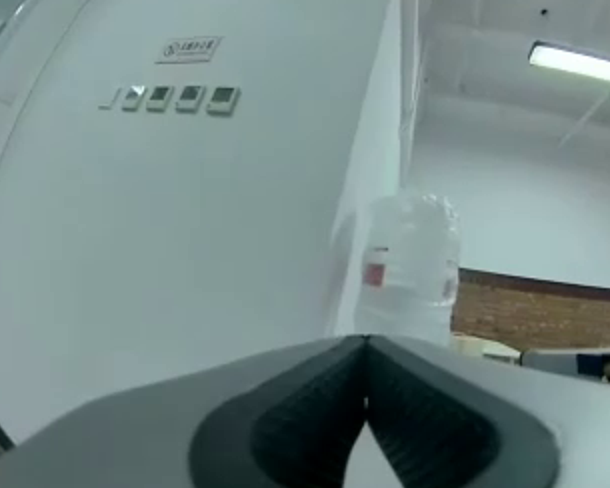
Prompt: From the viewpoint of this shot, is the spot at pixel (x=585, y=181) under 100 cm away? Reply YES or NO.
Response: NO.

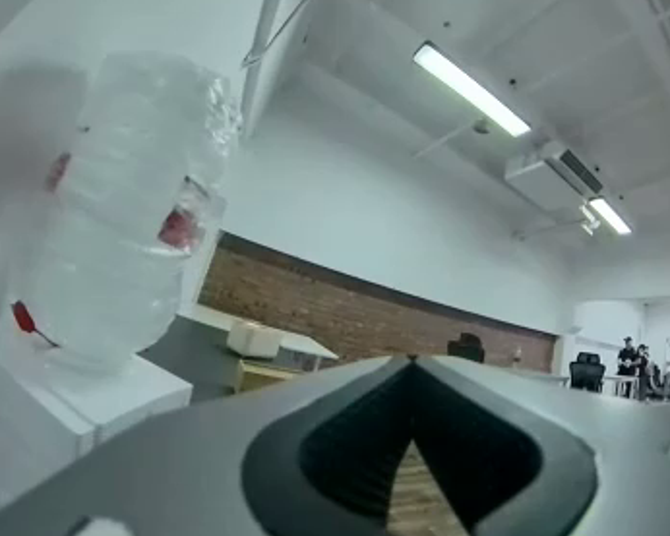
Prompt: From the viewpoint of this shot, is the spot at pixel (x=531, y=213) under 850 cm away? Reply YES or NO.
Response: YES.

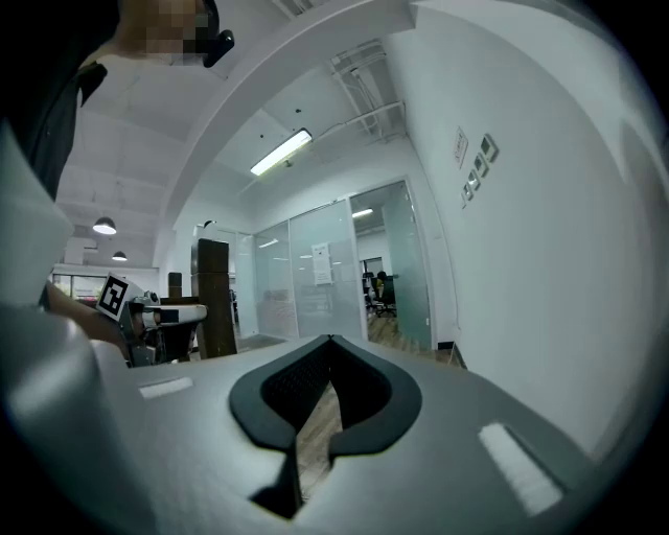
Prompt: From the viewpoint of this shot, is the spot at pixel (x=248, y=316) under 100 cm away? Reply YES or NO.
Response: NO.

